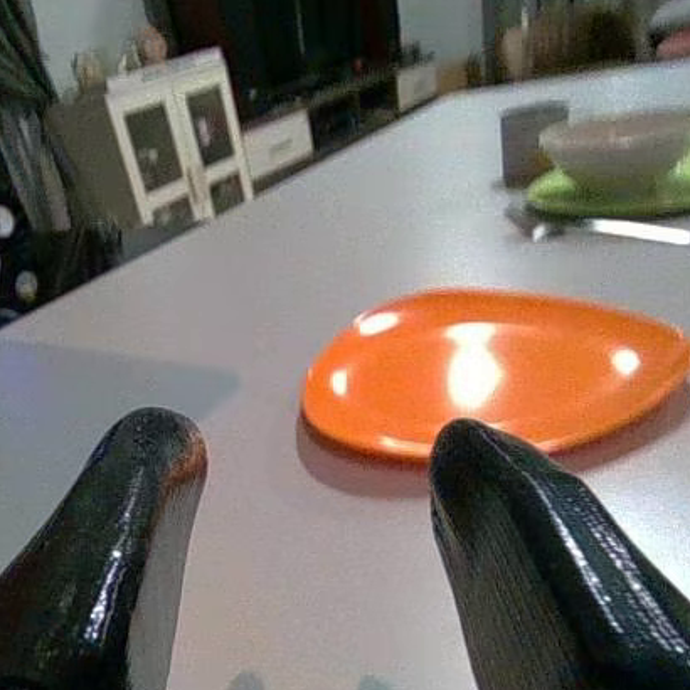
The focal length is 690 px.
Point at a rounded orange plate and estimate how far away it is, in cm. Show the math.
Pixel: (557, 372)
Endpoints: (308, 376), (685, 376)
Apparent size = 685 − 308 = 377 px
Actual size ≈ 21.5 cm
Depth = focal length × actual size / apparent size = 690 × 21.5 / 377 = 39.4 cm
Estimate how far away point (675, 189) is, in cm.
65.2
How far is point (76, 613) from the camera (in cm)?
6.1
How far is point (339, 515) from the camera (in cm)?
34.1
